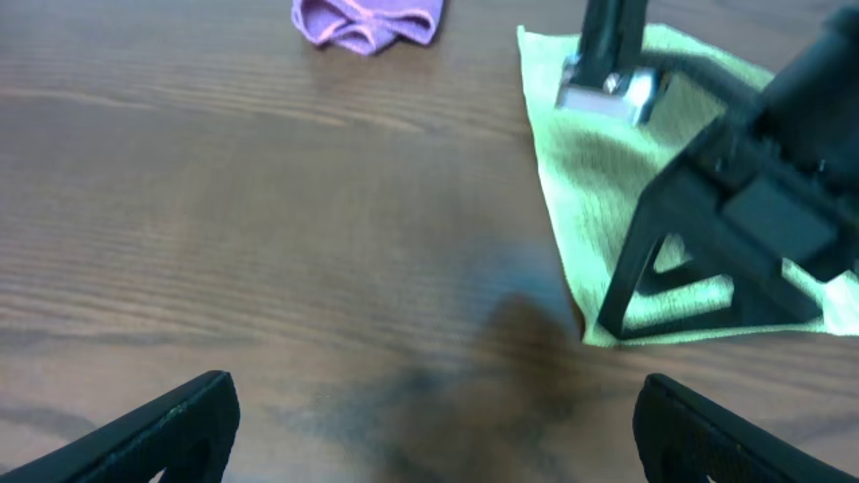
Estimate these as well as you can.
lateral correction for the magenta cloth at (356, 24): Left.
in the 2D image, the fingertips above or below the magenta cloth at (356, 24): Below.
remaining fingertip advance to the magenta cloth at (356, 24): 0.35 m.
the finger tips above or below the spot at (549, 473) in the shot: Above.
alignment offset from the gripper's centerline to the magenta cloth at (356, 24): Left: 0.07 m, then up: 0.08 m.
